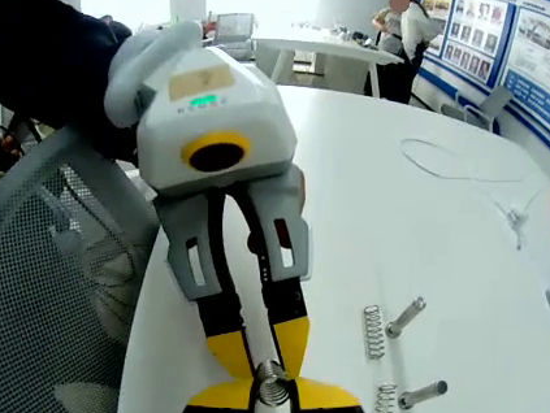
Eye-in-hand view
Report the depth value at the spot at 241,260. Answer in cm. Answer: Around 28.5 cm
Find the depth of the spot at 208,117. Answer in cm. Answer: Around 9.3 cm
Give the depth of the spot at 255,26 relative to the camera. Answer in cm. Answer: Around 279.1 cm
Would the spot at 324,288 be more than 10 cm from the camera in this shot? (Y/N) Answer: Y
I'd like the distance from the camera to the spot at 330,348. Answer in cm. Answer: Around 21.7 cm
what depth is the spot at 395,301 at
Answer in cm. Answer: Around 25.5 cm
